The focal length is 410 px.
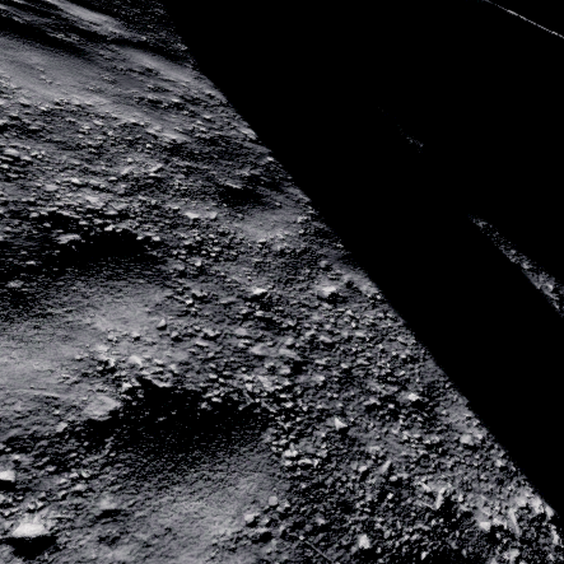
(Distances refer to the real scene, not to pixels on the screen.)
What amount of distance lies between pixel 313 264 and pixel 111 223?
139 cm

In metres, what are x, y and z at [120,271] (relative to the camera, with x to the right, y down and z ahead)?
(-0.84, -0.05, 2.09)

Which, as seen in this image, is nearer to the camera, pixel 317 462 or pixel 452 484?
pixel 317 462

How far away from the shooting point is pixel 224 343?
205 centimetres

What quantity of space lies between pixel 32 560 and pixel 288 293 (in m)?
1.79

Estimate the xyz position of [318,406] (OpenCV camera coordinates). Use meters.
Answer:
(0.18, 0.62, 2.03)

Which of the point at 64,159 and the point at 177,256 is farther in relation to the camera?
the point at 64,159

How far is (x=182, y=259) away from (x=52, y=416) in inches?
45.2

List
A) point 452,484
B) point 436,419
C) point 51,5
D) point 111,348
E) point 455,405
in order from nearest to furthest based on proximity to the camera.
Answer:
1. point 111,348
2. point 452,484
3. point 436,419
4. point 455,405
5. point 51,5

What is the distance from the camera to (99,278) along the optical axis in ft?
6.55

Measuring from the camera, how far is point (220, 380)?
1880 mm

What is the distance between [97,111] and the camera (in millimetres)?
3191

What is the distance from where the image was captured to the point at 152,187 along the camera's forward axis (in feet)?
9.07

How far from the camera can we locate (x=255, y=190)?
339 cm

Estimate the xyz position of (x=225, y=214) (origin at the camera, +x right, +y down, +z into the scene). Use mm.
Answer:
(-410, -482, 2928)

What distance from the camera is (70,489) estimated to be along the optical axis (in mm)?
1306

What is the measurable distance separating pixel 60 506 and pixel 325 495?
1004mm

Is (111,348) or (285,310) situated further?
(285,310)

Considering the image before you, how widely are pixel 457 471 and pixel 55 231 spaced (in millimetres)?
2442

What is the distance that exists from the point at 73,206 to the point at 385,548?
7.52 feet

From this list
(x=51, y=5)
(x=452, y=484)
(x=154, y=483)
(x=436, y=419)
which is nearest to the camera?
(x=154, y=483)

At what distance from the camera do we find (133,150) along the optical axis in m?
3.00

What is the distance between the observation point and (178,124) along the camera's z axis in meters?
3.67
